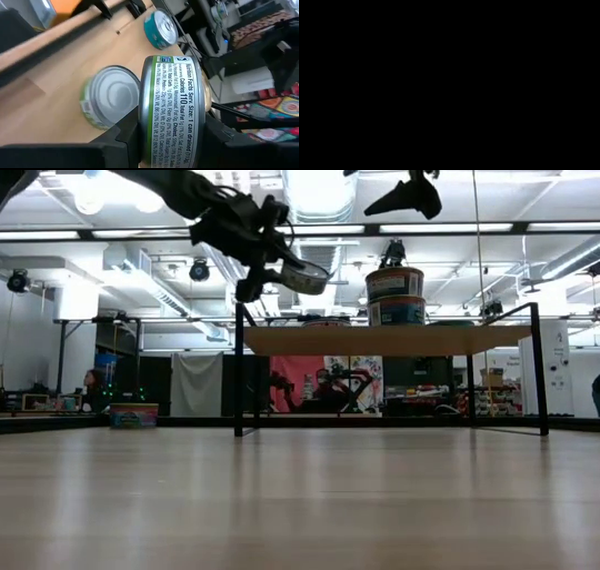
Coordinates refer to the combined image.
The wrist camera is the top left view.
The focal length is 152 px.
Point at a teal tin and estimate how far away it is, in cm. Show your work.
Position in the image: (161, 29)
Edges: (151, 13), (169, 46)
Size in pixels = sqrt((169 - 151)^2 + (46 - 13)^2) = 38 px
Actual size ≈ 7.8 cm
Distance from the camera = focal length * actual size / size in pixels = 152 * 7.8 / 38 = 31.2 cm
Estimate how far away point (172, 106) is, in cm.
7.7
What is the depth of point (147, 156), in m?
0.081
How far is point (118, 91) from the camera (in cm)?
17.0
